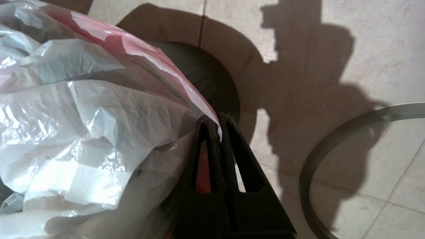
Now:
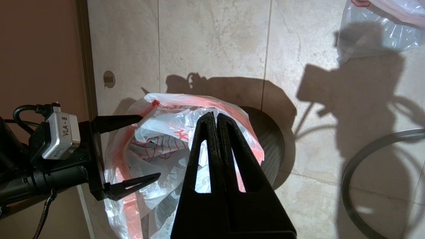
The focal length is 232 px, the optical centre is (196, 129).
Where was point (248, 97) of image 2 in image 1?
[178, 33]
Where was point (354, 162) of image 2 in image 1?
[323, 146]
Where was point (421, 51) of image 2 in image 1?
out of view
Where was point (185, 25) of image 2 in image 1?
out of view
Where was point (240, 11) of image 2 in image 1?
out of view
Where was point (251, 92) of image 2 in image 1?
[183, 25]
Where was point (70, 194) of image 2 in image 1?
out of view
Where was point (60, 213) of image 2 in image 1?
out of view
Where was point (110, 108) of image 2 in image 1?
out of view
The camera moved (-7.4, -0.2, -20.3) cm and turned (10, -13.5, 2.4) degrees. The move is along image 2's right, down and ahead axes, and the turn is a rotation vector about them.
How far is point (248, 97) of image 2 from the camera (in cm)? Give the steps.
Match in image 1: (178, 33)
Lens distortion: small
Corrected for the turn = (178, 33) rotated by (-10, 13.5, -2.4) degrees = (230, 77)
Disparity in y = 77 - 97 = -20 px
Pixels from centre = 77 - 129 = -52 px
Depth = (focal length * move down - pixels from centre * move ahead) / disparity = (232 * (-0.2) - (-52) * (-20.3)) / (-20) = (-46.4 - 1055.6) / (-20) = -1102 / (-20) = 55.1 cm
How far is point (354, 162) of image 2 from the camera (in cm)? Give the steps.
Match in image 1: (323, 146)
Lens distortion: small
Corrected for the turn = (323, 146) rotated by (-10, 13.5, -2.4) degrees = (414, 187)
Disparity in x = 414 - 354 = 60 px
Pixels from centre = 414 - 196 = 218 px
Depth = (focal length * move right - pixels from centre * move ahead) / disparity = (232 * (-7.4) - 218 * (-20.3)) / 60 = (-1716.8 - (-4425.4)) / 60 = 2708.6 / 60 = 45.1 cm
